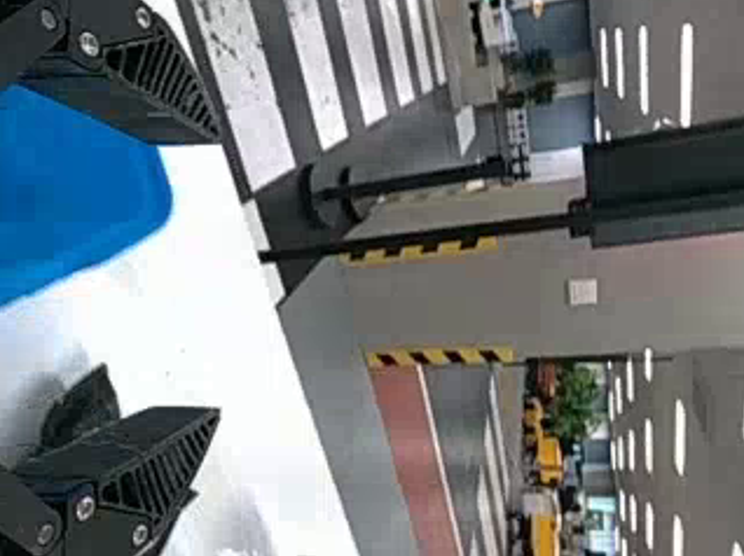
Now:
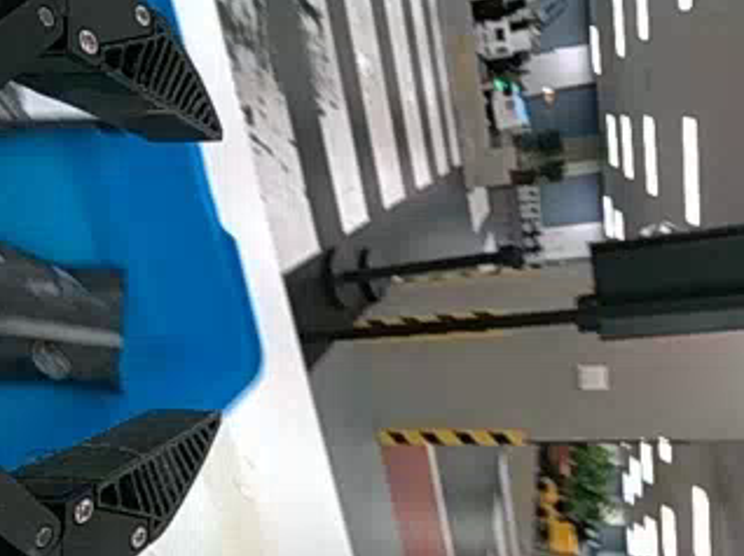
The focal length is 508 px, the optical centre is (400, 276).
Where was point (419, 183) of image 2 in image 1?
[402, 100]
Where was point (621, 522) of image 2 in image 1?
[604, 436]
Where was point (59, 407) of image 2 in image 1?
out of view
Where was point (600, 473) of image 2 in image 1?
[585, 392]
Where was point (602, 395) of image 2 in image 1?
[593, 309]
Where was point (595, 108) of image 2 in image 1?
[587, 23]
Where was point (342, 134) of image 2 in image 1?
[316, 41]
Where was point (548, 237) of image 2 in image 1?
[536, 162]
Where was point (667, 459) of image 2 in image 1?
[649, 377]
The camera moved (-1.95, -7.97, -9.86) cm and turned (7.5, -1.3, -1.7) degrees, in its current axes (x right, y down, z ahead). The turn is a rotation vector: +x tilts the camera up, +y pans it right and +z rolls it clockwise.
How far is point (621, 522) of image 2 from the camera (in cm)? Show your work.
Same point in image 1: (604, 436)
Lens distortion: small
Without the rotation = (604, 436) rotated by (-7.5, 1.3, 1.7) degrees = (623, 521)
Parallax in x = 623 - 621 = 2 px, too small to triangulate
Depth ≈ 1060.3 cm
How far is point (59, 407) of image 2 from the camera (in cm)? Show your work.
Same point in image 1: out of view, so can't triangulate
Depth ≈ 31.7 cm
